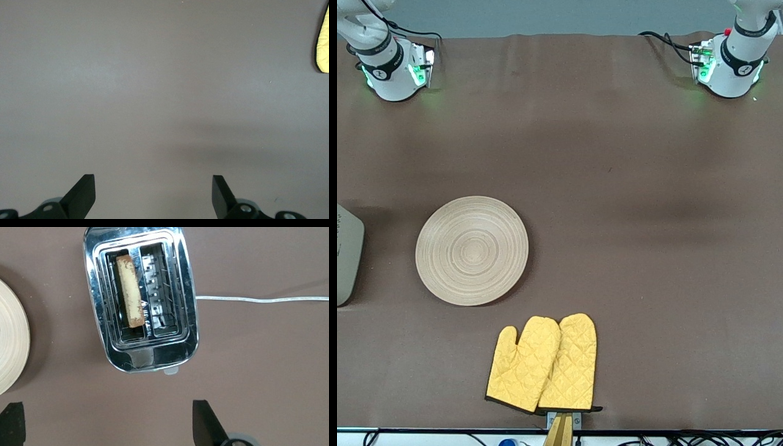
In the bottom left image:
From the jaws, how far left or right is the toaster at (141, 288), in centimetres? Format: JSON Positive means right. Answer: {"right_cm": 3.4}
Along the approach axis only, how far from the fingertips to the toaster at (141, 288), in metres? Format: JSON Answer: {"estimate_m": 0.279}
